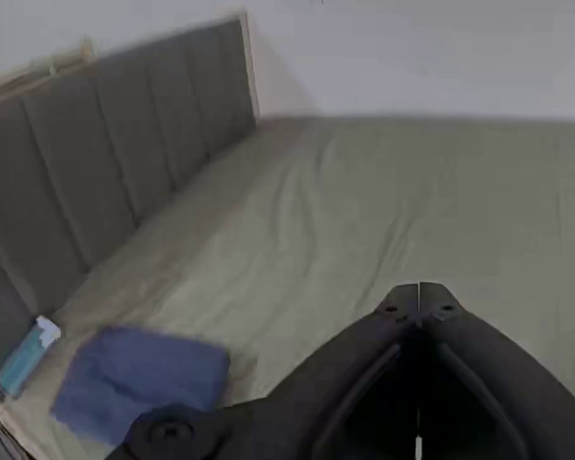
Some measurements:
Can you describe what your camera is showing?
Your black gripper is over a bed with a greenish-grey sheet and a grey padded headboard, with a folded blue cloth and a teal and white item on the left.
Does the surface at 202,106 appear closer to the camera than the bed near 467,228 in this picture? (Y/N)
N
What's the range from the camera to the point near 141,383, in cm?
About 49.1 cm
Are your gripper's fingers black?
Yes, the gripper's fingers are black.
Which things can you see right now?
I can see a bed with a sheet, a headboard, a folded cloth, a small teal and white item, a pale wall and my gripper.
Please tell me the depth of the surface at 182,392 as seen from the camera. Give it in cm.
About 47.3 cm
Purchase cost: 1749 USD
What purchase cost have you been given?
1749 USD
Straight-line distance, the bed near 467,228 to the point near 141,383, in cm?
About 60.0 cm
